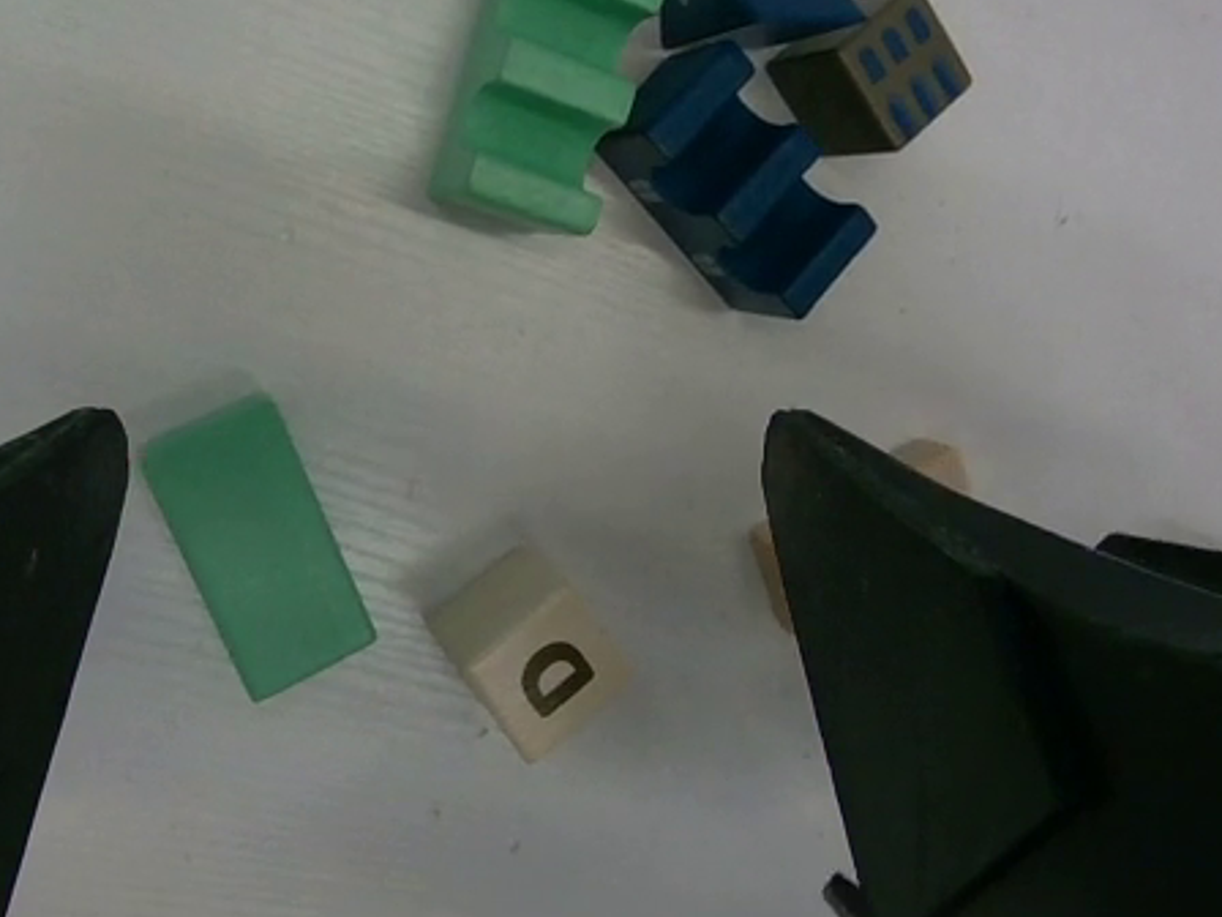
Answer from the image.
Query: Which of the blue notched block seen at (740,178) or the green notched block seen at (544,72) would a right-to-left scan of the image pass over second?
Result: The green notched block
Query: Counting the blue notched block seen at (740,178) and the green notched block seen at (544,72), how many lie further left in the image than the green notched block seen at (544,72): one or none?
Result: None
